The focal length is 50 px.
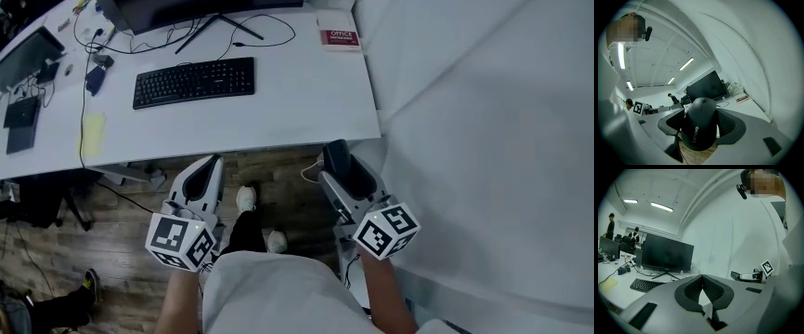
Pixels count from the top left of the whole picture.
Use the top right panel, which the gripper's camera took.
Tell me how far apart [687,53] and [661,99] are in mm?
4372

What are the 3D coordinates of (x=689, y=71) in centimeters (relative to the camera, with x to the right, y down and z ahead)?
(-93.1, -100.2, 397.2)

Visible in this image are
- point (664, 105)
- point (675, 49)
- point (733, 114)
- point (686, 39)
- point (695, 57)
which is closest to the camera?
point (733, 114)

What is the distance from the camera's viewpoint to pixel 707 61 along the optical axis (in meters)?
3.236

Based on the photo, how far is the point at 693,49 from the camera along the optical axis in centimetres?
255.5

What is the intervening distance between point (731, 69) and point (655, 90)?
5512 millimetres

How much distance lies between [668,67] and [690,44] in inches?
84.20

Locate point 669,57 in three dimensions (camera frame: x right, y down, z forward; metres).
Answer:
(-1.789, -1.492, 2.311)

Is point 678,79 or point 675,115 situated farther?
point 678,79

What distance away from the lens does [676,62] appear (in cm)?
289.2

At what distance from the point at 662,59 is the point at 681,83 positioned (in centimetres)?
280.1

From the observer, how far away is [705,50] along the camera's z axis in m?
2.342

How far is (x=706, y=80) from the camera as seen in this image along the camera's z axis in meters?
0.692

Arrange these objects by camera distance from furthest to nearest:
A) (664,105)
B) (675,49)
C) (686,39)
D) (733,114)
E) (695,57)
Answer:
1. (664,105)
2. (695,57)
3. (675,49)
4. (686,39)
5. (733,114)

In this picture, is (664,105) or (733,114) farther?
(664,105)

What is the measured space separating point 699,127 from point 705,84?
646 millimetres

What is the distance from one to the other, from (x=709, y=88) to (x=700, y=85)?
150mm

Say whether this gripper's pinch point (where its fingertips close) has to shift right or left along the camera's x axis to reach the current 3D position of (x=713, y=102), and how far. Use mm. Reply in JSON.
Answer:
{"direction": "right", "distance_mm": 38}

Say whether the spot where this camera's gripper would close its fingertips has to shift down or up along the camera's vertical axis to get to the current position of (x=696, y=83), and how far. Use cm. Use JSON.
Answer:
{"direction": "up", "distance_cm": 6.3}

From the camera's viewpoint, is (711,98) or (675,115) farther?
(711,98)

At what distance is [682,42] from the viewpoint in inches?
72.55

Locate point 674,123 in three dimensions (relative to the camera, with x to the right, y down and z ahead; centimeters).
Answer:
(-4.6, 6.8, 6.5)

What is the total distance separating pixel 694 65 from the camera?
12.129 feet

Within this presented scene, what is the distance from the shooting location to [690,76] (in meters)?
3.986

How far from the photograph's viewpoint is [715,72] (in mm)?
631

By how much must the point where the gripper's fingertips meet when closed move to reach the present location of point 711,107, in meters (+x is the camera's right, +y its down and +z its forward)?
(0.031, 0.000, -0.004)

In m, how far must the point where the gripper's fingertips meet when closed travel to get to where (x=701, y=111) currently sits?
0.016
